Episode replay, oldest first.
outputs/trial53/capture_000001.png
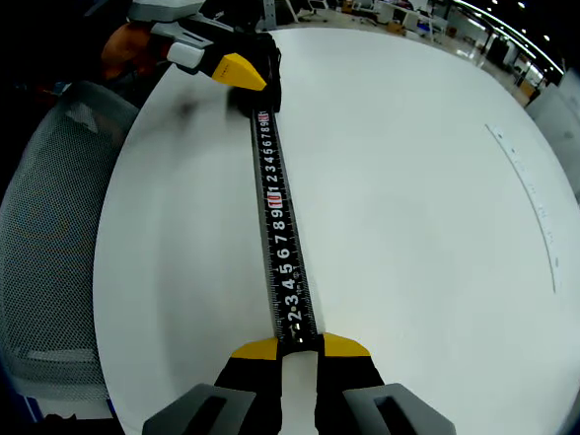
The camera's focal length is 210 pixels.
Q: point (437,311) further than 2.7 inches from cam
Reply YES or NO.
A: YES
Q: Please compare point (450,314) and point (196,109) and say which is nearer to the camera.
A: Point (450,314), it seems.
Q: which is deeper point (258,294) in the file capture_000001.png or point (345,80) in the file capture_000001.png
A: Point (345,80) in the file capture_000001.png is farther.
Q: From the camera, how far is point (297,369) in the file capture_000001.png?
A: Maybe 4.3 inches.
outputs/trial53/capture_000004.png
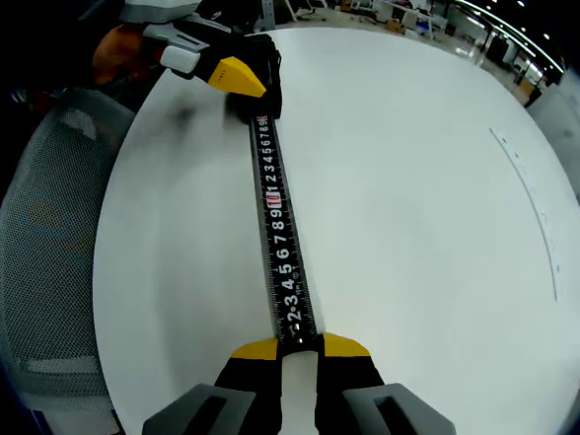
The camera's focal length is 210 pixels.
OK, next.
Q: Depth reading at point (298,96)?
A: 8.6 inches or so.
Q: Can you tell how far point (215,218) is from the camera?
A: Somewhere near 6.2 inches.
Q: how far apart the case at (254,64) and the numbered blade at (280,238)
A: Looks like 6.4 inches.
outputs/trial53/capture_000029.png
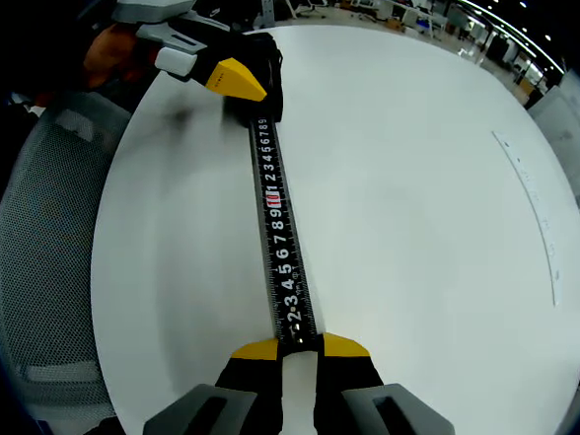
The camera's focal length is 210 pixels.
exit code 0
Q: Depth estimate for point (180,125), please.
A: I'd say 8.0 inches.
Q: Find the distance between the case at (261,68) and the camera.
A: Depth: 5.9 inches.
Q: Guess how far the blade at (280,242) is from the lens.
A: 4.9 inches, roughly.
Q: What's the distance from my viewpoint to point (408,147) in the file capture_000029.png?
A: The depth is 7.0 inches.
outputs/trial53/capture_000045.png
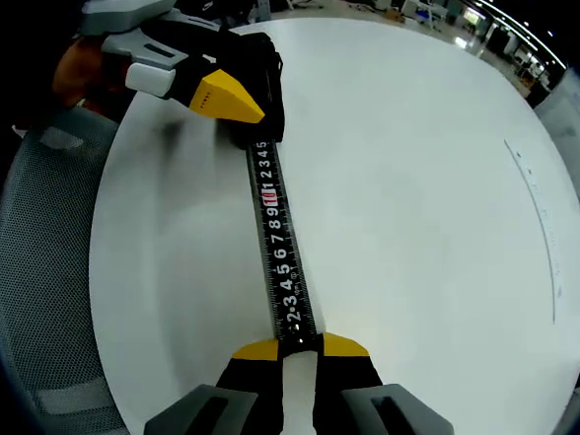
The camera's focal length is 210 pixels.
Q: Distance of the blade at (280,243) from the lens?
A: The depth is 4.9 inches.
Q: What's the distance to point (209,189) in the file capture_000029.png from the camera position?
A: 6.5 inches, roughly.
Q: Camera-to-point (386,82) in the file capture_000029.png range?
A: It's 9.0 inches away.
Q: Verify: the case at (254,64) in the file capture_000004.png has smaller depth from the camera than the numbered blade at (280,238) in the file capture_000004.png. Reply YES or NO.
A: NO
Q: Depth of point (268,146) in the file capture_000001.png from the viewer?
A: 6.3 inches or so.
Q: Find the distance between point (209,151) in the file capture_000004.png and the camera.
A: 7.4 inches.
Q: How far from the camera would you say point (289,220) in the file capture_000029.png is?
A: 5.2 inches from the camera.
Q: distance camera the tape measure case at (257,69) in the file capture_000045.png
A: Somewhere near 4.8 inches.
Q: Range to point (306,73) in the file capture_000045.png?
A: I'd say 8.2 inches.
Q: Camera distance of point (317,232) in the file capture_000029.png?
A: It's 5.8 inches away.
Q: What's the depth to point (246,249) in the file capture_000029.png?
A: The camera is 5.7 inches from point (246,249) in the file capture_000029.png.
